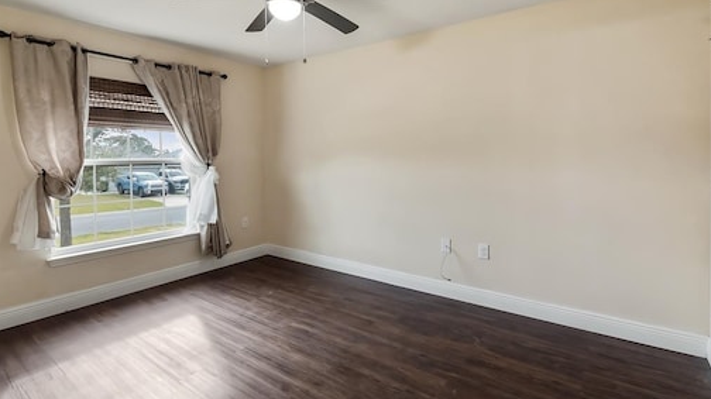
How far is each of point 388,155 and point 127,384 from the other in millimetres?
2629

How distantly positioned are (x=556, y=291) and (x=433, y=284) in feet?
3.23

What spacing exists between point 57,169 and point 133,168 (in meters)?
0.69

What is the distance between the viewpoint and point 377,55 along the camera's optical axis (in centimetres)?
353

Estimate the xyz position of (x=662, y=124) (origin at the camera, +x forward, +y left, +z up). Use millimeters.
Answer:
(2312, -1919, 474)

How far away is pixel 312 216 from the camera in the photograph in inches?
167

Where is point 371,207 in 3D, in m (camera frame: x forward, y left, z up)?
(3.75, -0.16, -0.08)

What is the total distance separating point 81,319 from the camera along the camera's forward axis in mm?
2859

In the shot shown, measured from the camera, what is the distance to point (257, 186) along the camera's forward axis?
458 cm

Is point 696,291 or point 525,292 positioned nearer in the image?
point 696,291

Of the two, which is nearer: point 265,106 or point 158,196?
point 158,196

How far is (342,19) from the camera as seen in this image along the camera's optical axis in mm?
2257

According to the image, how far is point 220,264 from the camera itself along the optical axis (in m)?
4.18

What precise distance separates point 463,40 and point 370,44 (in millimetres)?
957

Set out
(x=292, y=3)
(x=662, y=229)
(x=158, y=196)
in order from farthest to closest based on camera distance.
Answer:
(x=158, y=196) > (x=662, y=229) > (x=292, y=3)

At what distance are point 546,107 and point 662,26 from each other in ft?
2.54

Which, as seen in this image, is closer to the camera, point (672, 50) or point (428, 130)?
point (672, 50)

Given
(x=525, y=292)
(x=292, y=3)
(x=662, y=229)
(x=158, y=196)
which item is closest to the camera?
(x=292, y=3)

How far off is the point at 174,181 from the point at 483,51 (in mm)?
3246

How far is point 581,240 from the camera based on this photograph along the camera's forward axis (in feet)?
8.69

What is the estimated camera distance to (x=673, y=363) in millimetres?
2264

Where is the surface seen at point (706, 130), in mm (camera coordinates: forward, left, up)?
(2201, -2081, 416)

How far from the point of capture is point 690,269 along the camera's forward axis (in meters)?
2.32
